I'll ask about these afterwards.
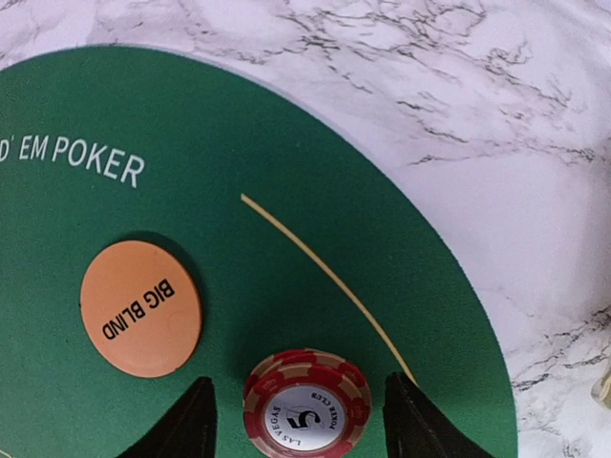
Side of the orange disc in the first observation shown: left.
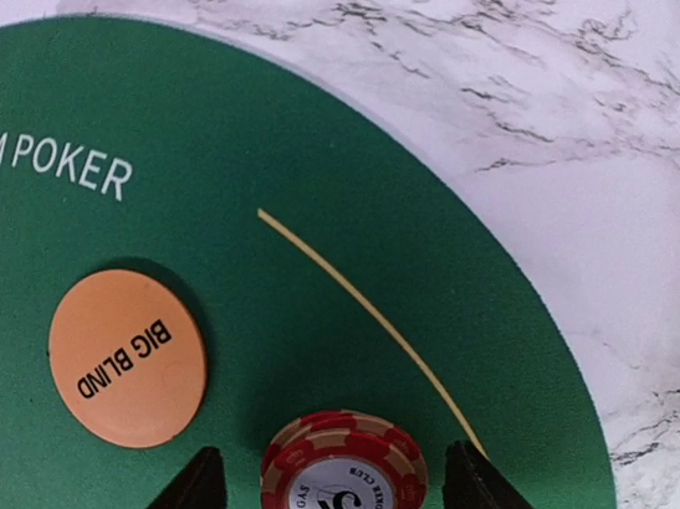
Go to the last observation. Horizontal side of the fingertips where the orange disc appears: left
